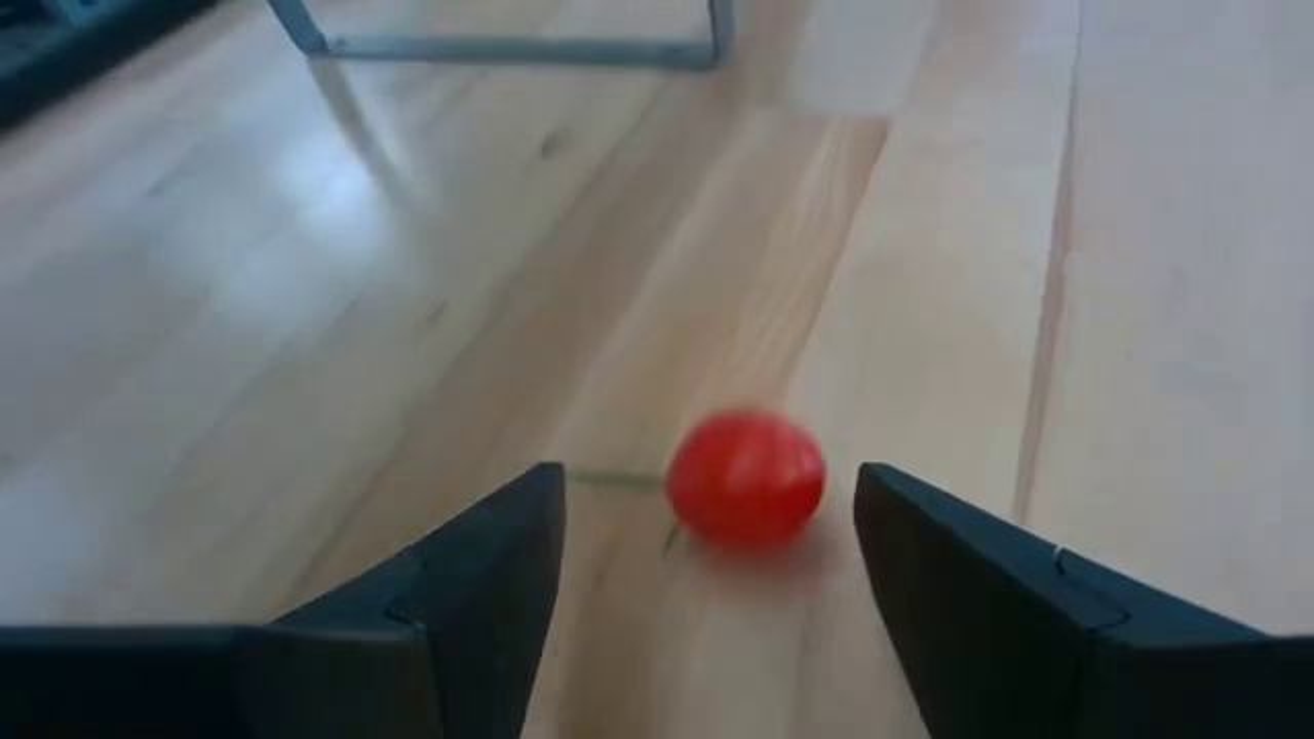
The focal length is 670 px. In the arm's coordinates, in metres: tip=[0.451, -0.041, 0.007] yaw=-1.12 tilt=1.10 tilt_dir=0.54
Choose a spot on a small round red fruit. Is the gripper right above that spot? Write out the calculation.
Small round red fruit: pixel (748, 479)
Going straight down, the gripper lands at: (723, 491)
Offset right in the picture ~ 0.004 m
Offset up in the picture ~ -0.001 m
Picture right, in the arm's axes = (cos(yaw), sin(yaw)) = (cos(-1.12), sin(-1.12)) = (0.436, -0.900)
Picture up, in the arm's axes = (-sin(yaw), cos(yaw)) = (0.900, 0.436)
Move = offset right * picture right + offset up * picture up = 0.004 * (0.436, -0.900) + (-0.001) * (0.900, 0.436) = (0.001, -0.004) m
New position = tip + move = (0.451, -0.041) + (0.001, -0.004) = (0.452, -0.045) m
Length of the move = sqrt(0.001**2 + (-0.004)**2) = 0.004 m
Lined up (within 0.02 m)? 0.004 < 0.02, so yes
